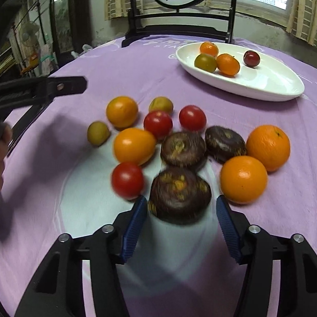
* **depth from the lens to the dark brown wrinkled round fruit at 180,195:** 4 inches
